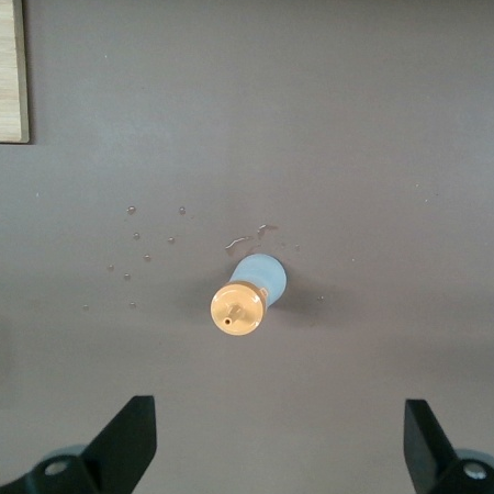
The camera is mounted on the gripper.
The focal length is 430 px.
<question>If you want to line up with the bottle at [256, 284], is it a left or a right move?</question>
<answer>Left.</answer>
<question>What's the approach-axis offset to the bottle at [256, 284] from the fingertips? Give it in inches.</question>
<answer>11 in.</answer>
